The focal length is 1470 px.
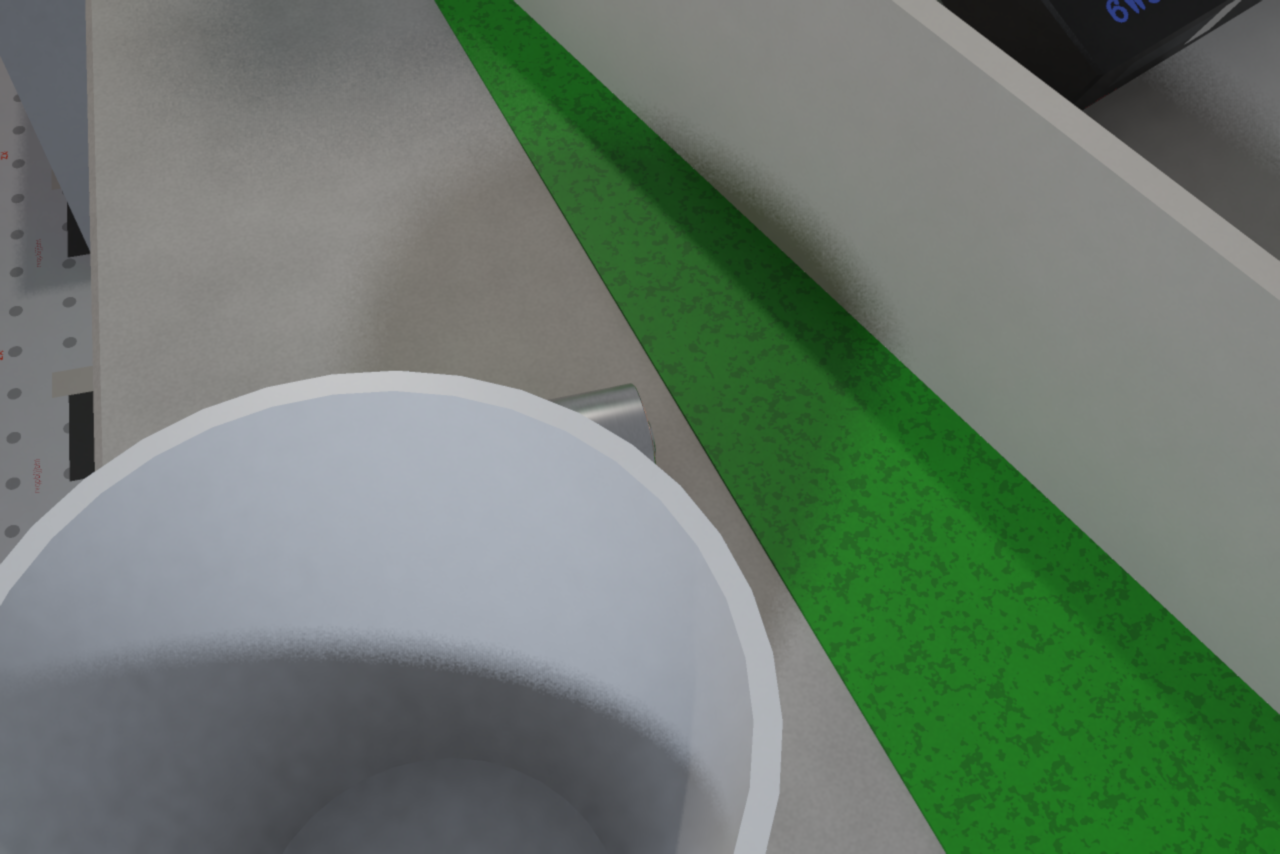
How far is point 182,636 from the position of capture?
0.618ft

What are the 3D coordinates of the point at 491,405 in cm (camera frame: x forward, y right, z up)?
(17.5, -1.8, 0.3)

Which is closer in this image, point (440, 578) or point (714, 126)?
point (440, 578)

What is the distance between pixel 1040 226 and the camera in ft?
0.76

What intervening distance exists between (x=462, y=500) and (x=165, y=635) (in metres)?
0.04

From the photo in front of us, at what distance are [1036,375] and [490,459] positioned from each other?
11.2 cm

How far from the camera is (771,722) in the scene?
15.2 centimetres

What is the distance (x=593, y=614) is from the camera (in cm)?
19.3

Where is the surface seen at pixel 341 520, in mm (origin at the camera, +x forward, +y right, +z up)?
(191, -39, -12)

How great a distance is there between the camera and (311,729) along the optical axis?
21.8cm

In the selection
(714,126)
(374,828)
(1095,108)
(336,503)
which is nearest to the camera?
(336,503)

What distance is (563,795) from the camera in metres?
0.23

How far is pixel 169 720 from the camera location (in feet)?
0.63

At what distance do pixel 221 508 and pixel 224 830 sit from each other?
0.06 metres

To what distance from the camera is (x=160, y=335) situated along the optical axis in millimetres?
289

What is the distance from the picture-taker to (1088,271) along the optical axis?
0.23 meters

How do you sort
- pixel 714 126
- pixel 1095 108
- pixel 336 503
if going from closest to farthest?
pixel 336 503 < pixel 714 126 < pixel 1095 108

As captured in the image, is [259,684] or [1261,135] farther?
[1261,135]

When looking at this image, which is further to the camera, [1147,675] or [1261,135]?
[1261,135]

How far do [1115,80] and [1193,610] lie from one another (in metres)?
0.12

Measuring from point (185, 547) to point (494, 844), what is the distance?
7.6 cm

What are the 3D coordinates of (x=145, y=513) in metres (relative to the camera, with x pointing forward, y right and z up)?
(0.174, -0.059, -0.010)
